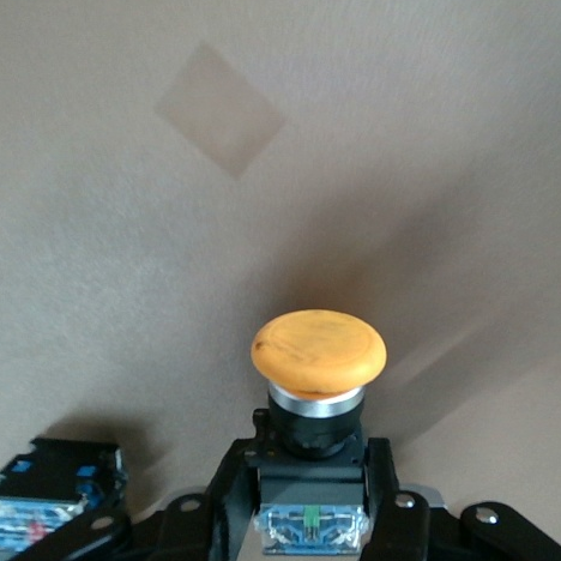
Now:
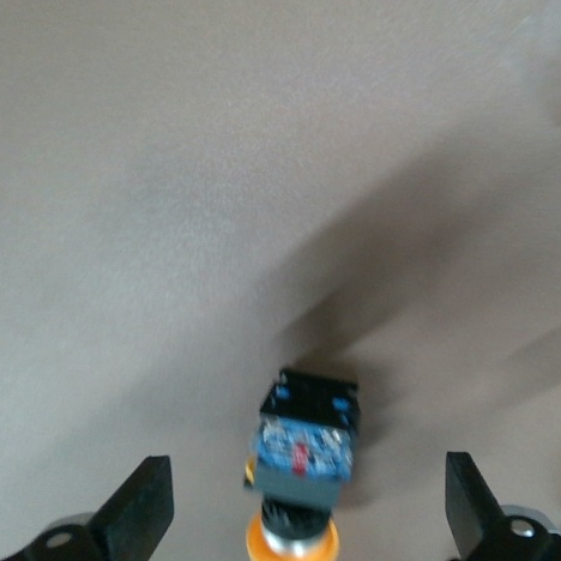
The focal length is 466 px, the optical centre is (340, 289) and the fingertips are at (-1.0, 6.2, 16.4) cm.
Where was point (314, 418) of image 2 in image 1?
[47, 495]
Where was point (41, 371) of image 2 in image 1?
out of view
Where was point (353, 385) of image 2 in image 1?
[110, 446]
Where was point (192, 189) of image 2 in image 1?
out of view
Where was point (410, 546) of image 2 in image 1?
out of view
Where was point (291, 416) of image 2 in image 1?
[21, 495]
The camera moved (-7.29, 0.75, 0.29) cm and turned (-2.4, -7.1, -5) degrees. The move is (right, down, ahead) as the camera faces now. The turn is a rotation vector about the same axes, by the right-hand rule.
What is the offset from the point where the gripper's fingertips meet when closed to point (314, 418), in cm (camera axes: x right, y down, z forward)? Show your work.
Match in image 1: (47, 495)
Lens distortion: small
Without the rotation = (47, 495) rotated by (2.4, 7.1, 5) degrees = (112, 438)
Parallax in x = 112 − 314 = -202 px
Pixels from centre = 112 − 340 = -228 px
Depth = (focal length × move right − pixels from centre × move ahead) / parallax = (466 × (-7.29) − (-228) × 0.29) / (-202) = (-3397.14 − (-66.12)) / (-202) = -3331.02 / (-202) = 16.5 cm
Right of the camera = (x − centre x) × depth / focal length = (314 − 340) × 16.5 / 466 = -0.9 cm
Down from the camera = (y − centre y) × depth / focal length = (418 − 289) × 16.5 / 466 = 4.6 cm
Offset = (right, down, depth) − fingertips = (-0.9, 4.6, 16.5) − (-1.0, 6.2, 16.4) = (0.1, -1.6, 0.1) cm
Between the fingers? maybe
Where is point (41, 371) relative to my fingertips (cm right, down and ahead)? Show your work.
Match in image 1: out of view, so can't triangulate
Depth by eye ≈ 20.4 cm
Right of the camera ≈ -13.3 cm
Down from the camera ≈ 3.6 cm
Offset = (right, down, depth) − fingertips = (-13.3, 3.6, 20.4) − (-1.0, 6.2, 16.4) = (-12.3, -2.6, 4.0) cm
Between the fingers? no
